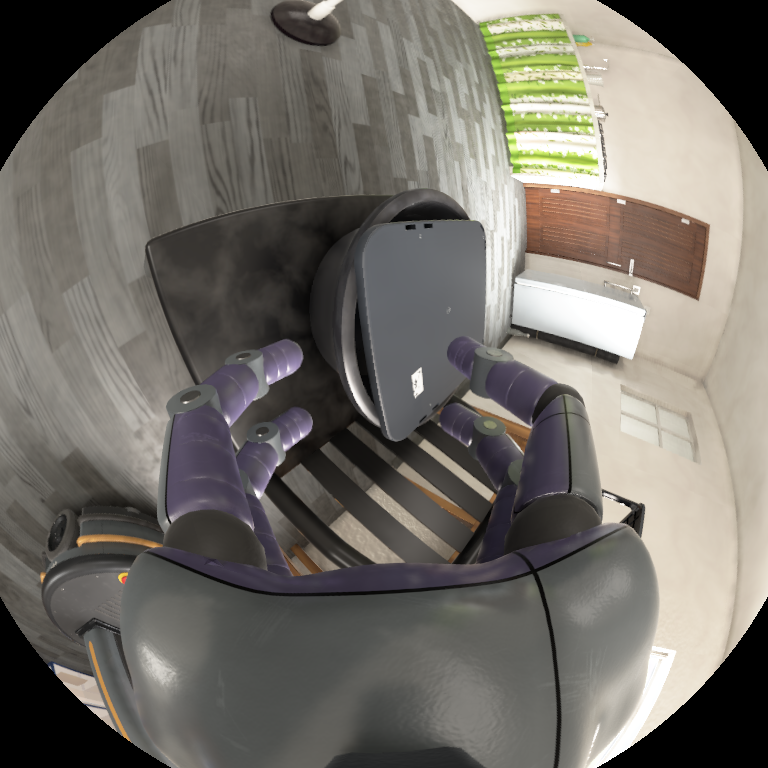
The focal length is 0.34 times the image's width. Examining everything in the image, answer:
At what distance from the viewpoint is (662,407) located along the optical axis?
1.40 m

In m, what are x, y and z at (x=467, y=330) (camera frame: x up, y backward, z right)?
(0.079, -0.373, 0.124)

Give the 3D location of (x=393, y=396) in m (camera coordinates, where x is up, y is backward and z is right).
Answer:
(-0.013, -0.280, 0.010)

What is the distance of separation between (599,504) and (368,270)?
20.7 cm

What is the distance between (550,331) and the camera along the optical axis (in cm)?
214.2

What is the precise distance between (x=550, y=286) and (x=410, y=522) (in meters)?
2.19

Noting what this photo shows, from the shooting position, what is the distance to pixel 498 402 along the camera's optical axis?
0.11m

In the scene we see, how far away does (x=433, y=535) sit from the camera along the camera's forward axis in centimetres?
110.6

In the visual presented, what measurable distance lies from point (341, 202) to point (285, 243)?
102 millimetres

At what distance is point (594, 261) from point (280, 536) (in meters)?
3.33

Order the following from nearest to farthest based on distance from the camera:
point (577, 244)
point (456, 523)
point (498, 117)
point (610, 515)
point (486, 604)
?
point (486, 604) < point (456, 523) < point (610, 515) < point (498, 117) < point (577, 244)

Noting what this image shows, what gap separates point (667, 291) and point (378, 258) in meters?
3.13

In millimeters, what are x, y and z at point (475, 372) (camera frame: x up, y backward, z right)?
(5, -118, 42)

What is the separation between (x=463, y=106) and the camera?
92.5 centimetres

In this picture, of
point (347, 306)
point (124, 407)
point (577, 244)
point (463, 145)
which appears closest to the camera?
point (347, 306)

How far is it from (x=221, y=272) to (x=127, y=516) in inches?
27.59

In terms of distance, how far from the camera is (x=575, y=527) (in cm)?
3.5

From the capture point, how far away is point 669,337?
1.55m

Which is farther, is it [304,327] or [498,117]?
[498,117]

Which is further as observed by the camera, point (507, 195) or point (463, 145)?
point (507, 195)

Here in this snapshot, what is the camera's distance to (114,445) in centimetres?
41.3

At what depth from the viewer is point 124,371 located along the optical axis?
0.41m

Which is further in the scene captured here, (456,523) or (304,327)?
(456,523)
